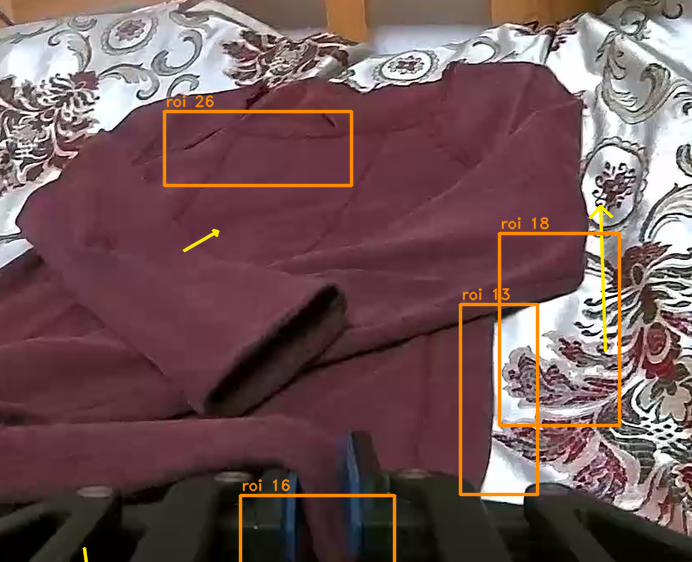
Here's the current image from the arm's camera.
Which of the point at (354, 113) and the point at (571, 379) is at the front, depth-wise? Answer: The point at (571, 379), by the look of it.
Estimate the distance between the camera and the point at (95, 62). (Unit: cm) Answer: It's roughly 66.0cm from the lens.
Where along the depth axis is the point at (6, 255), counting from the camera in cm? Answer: Looks like 46.2cm.
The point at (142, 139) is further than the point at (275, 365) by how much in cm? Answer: Just about 25.6cm.
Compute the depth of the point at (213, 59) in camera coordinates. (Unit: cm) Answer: 68.6cm or so.
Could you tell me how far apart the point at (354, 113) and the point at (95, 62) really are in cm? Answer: Around 35.4cm.
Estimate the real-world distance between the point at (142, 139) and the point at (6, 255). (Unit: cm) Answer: They're about 16.8cm apart.
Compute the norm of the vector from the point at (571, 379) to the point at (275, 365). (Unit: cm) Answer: 14.0cm
